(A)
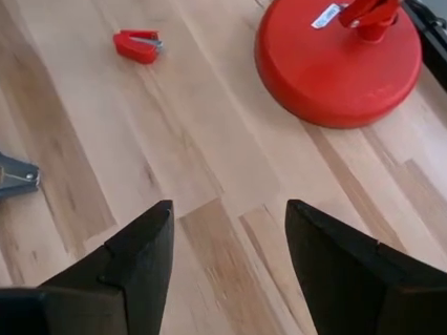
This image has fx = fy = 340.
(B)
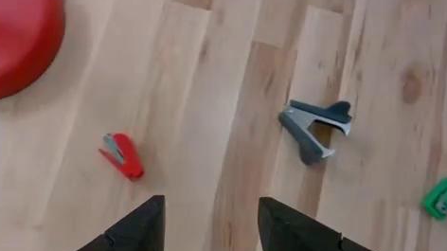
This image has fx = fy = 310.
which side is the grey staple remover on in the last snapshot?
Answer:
Right.
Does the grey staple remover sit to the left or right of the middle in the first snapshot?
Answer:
Left.
